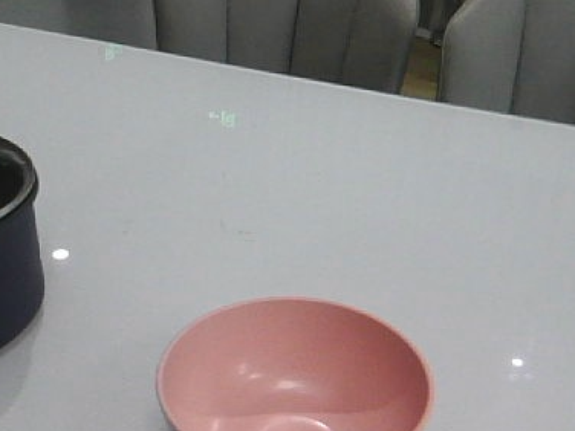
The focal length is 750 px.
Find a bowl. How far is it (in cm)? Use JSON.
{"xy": [265, 373], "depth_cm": 41.7}
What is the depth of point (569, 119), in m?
1.26
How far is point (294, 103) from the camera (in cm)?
85.1
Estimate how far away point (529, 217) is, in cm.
65.5
